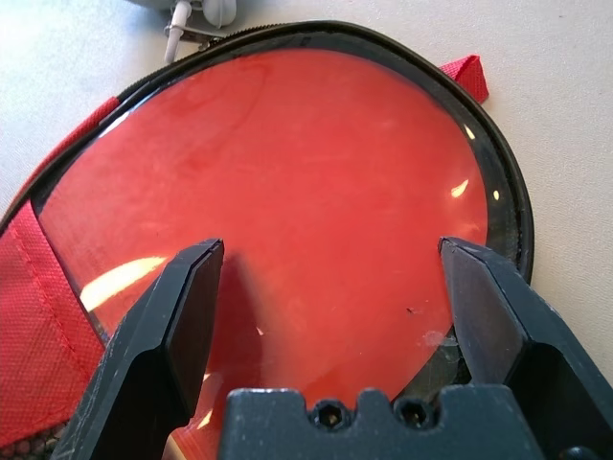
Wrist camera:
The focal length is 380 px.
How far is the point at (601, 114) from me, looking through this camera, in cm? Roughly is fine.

15 centimeters

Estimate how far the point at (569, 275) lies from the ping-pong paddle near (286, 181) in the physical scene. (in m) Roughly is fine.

0.10 meters

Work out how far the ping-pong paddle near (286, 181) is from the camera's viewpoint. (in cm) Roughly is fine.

14 centimeters

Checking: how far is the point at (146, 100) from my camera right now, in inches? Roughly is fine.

6 inches

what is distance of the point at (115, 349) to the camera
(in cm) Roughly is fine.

7 centimeters

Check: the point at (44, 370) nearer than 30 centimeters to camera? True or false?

true

